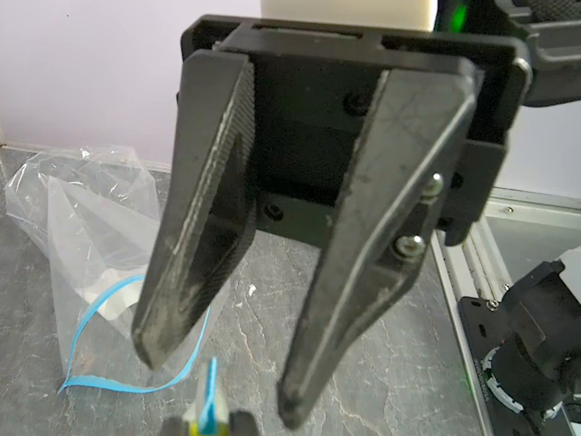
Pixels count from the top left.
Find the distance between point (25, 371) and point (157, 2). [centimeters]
46.5
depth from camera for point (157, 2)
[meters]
0.558
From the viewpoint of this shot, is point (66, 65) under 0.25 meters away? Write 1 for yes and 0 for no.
0
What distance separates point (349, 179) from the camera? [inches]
3.9
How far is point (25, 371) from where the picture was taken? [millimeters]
405
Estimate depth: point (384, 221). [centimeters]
9.6
